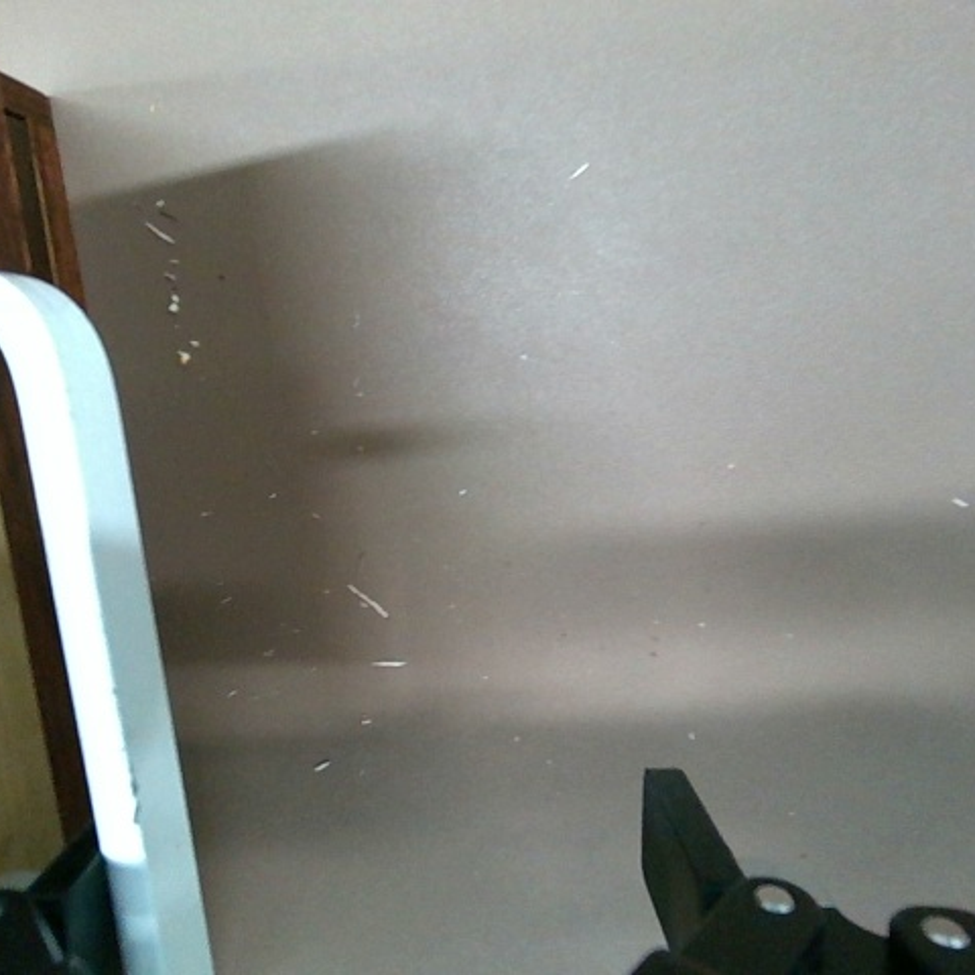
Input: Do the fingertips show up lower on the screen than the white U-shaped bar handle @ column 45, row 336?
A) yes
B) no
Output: A
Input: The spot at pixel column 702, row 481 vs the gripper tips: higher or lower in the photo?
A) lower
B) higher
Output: B
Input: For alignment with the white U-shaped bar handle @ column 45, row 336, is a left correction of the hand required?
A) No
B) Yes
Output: B
